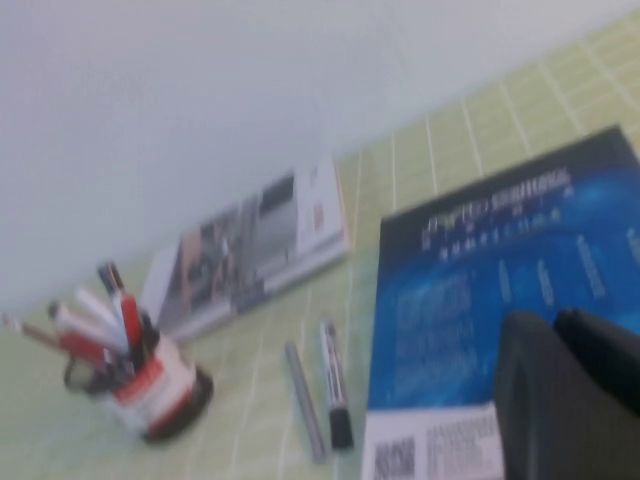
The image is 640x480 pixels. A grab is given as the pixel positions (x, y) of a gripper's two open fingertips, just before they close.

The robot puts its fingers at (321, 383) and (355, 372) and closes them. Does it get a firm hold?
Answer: Yes

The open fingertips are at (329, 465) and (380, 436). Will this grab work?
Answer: No

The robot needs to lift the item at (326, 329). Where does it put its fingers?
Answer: [[321, 386], [356, 369]]

